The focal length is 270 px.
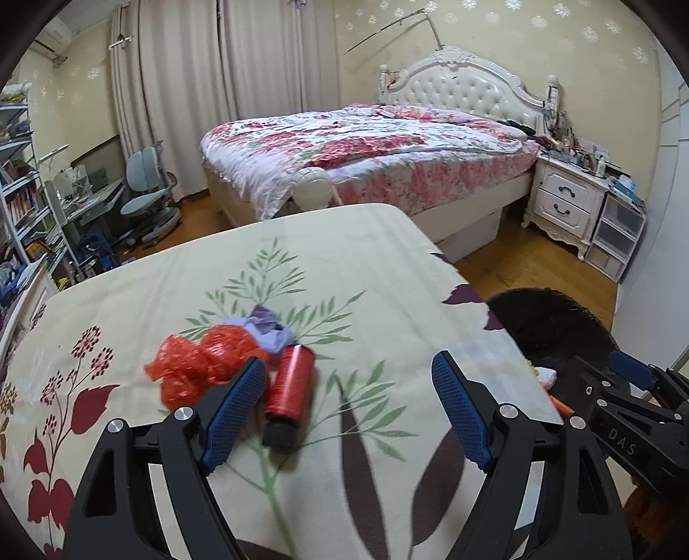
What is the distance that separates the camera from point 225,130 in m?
1.499

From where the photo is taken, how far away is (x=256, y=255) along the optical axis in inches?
12.04

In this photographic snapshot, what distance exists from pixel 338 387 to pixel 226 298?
149mm

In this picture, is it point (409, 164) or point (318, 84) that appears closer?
point (409, 164)

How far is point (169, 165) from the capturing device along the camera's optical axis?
208.3cm

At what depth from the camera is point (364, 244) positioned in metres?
0.310

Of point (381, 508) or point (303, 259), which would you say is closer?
point (381, 508)

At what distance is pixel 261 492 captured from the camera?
0.114 m

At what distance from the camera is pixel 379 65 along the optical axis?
232.4cm

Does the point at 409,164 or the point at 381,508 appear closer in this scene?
the point at 381,508

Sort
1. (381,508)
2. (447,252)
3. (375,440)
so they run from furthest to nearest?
(447,252) → (375,440) → (381,508)

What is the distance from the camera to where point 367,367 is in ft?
0.601

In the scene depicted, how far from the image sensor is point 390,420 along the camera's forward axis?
151 mm

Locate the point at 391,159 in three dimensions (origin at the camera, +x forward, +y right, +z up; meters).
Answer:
(0.705, 0.134, 0.347)

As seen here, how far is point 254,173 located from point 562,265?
1.715 m

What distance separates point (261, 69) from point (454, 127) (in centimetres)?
218.6

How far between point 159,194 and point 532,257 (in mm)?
2780

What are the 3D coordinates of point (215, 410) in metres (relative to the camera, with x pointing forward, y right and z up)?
(0.073, -0.043, -0.043)

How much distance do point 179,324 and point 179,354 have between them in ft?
0.397

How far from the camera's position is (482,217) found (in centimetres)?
118.9

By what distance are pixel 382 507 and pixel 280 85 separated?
3.236 meters

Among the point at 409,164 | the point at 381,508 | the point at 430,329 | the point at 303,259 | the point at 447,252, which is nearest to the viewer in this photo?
the point at 381,508

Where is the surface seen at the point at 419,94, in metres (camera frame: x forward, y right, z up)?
(2.093, 0.729, 1.841)
